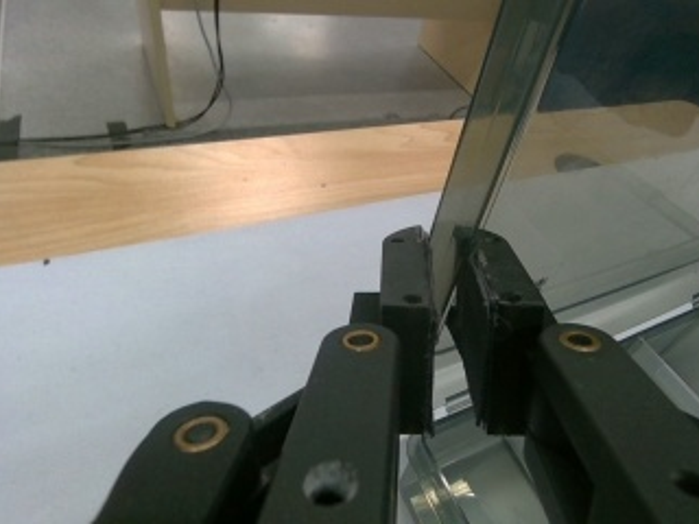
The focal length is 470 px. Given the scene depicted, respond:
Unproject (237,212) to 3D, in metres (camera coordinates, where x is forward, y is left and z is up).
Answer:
(0.272, 0.063, 0.028)

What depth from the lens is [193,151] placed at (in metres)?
0.304

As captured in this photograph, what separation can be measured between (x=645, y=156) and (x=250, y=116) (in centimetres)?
154.8

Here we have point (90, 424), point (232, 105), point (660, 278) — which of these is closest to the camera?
point (90, 424)

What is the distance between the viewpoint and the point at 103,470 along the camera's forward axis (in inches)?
6.16

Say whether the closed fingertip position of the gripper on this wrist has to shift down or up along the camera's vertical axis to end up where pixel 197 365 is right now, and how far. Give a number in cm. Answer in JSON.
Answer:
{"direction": "down", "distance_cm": 3.3}

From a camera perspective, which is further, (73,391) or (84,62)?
(84,62)

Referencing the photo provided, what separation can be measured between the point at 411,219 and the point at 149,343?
142 millimetres

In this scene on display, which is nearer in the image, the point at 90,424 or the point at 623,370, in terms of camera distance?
the point at 623,370

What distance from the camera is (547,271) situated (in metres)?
0.157

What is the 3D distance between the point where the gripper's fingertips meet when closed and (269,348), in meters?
0.101

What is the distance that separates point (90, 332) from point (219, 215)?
3.95 inches

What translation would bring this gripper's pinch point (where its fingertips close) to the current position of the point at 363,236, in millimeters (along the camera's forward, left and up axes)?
(133, 12, 19)

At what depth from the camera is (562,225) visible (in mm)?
144

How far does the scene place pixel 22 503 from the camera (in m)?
0.148

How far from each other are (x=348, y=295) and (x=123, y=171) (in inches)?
6.28

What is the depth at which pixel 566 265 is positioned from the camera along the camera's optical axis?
0.521ft

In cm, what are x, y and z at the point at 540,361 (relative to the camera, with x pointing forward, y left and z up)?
(6.8, -2.8, -1.5)

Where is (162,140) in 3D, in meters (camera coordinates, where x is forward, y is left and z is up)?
(1.436, 0.545, 0.357)

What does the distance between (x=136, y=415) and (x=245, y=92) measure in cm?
165.5

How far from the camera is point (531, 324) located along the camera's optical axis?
74mm

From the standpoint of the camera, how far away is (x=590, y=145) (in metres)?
0.125

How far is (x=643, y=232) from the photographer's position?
0.546 ft

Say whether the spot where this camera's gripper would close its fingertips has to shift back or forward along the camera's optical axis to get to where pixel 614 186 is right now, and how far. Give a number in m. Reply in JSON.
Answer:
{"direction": "forward", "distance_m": 0.033}

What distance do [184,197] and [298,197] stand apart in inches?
2.50

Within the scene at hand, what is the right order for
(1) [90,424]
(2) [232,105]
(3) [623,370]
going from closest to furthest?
(3) [623,370] < (1) [90,424] < (2) [232,105]
